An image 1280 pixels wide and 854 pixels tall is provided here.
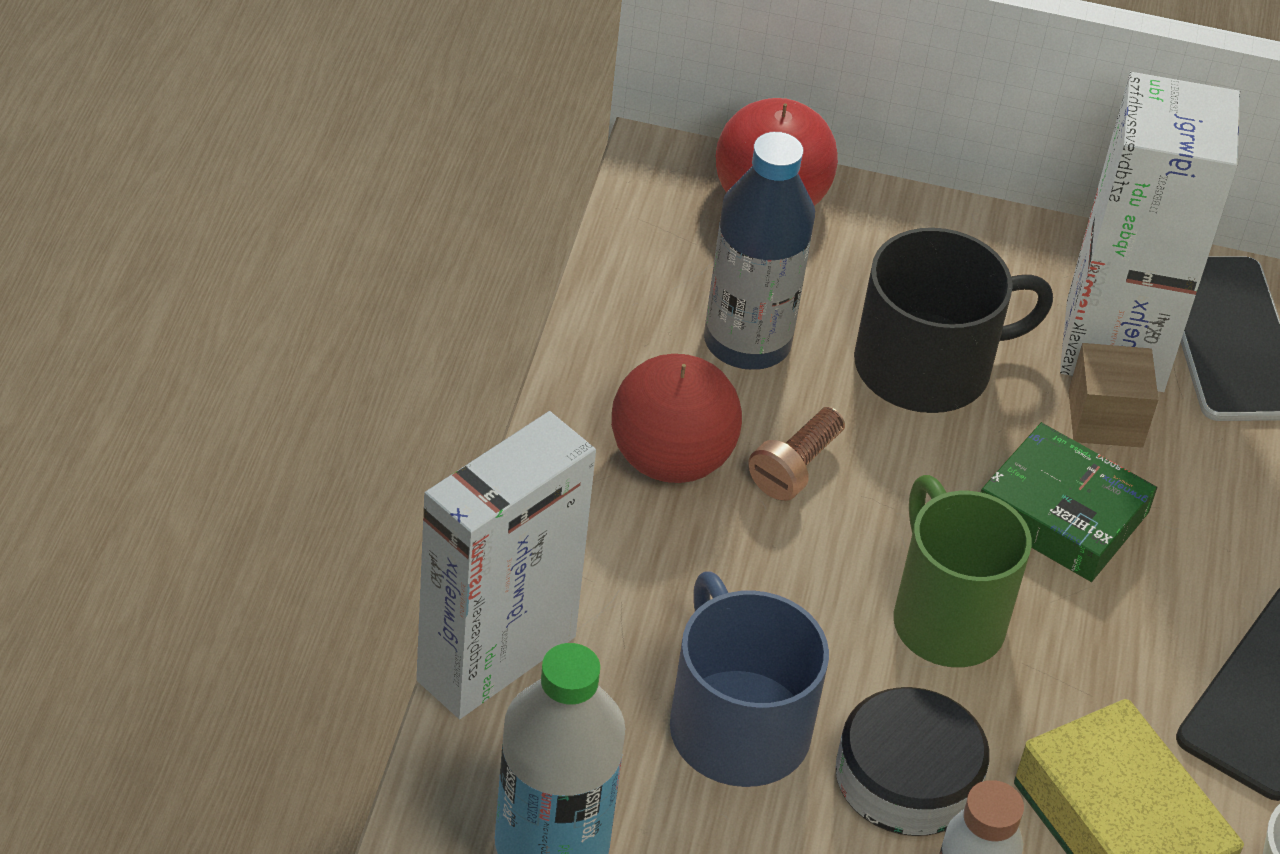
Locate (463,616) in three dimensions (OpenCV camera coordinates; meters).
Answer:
(-0.098, 0.105, 1.562)

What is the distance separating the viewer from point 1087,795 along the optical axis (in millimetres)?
1583

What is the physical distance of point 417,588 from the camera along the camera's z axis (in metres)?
2.58

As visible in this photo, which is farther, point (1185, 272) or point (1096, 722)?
point (1185, 272)

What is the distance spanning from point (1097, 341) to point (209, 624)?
1.00 m

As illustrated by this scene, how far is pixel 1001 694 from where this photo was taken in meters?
1.68

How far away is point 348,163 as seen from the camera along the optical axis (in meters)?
2.96

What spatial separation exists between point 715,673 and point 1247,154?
57.1 centimetres

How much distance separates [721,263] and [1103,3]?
1.58 metres

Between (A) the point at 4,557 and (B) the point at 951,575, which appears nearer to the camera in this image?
(B) the point at 951,575

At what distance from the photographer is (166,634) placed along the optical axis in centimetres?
252.1

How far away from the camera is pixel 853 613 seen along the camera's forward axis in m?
1.71

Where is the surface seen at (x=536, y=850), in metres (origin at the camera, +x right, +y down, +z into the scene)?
(-0.056, 0.228, 1.517)

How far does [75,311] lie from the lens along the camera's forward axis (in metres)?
2.78

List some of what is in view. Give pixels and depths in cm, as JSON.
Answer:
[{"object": "block", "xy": [1113, 395], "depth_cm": 178.9}]

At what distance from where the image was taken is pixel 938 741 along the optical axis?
160.6cm

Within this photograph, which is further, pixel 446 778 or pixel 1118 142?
pixel 1118 142

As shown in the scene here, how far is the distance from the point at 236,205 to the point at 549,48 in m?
0.42
